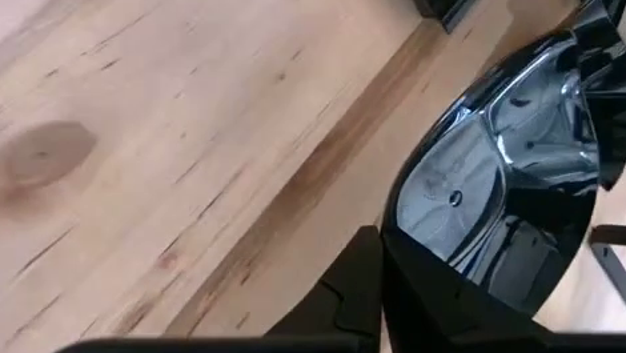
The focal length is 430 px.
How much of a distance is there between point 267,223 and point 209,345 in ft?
0.444

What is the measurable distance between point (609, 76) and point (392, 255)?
0.246 metres

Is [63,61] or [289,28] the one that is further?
[289,28]

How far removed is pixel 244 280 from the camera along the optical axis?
166 millimetres

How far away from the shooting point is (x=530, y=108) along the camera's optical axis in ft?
0.438

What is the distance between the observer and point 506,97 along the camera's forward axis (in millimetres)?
129

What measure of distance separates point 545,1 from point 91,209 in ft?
0.910

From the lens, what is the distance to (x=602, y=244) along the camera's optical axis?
0.279 meters

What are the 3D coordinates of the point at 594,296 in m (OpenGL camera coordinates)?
(0.194, -0.083, -0.285)

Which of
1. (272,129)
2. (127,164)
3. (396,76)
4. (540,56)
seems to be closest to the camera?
(540,56)

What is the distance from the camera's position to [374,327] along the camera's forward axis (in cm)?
6.1

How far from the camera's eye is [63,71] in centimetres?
13.9

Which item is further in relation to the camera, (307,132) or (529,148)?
(307,132)

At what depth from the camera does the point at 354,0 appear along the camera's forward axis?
0.192 metres

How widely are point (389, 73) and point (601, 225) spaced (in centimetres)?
19.8

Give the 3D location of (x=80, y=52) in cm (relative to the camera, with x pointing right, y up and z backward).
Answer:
(-7.3, 3.9, -14.1)

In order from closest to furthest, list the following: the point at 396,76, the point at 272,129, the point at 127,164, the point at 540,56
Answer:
1. the point at 540,56
2. the point at 127,164
3. the point at 272,129
4. the point at 396,76

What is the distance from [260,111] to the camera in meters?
0.170

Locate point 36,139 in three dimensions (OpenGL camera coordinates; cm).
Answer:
(-8.3, 1.1, -13.6)

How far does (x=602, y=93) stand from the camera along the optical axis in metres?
0.255

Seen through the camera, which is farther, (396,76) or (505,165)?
(396,76)

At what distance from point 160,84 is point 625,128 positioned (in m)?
0.262

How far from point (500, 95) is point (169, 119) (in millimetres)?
110
